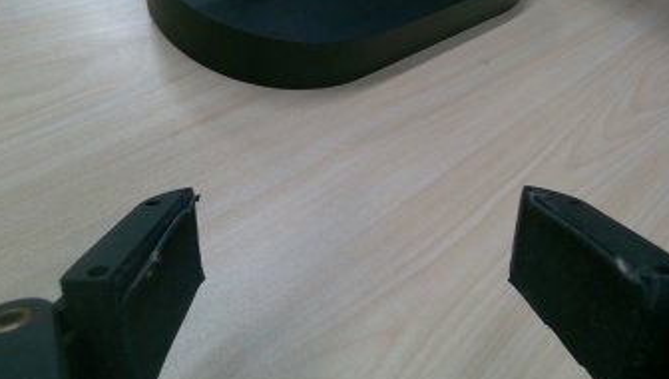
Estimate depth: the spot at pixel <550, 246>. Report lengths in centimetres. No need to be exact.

9

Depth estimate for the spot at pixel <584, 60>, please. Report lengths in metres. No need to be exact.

0.30

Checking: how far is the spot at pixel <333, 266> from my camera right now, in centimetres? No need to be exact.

17

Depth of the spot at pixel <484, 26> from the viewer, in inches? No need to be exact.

11

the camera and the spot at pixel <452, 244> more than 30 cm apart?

No.

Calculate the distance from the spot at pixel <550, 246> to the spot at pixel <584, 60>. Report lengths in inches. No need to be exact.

10

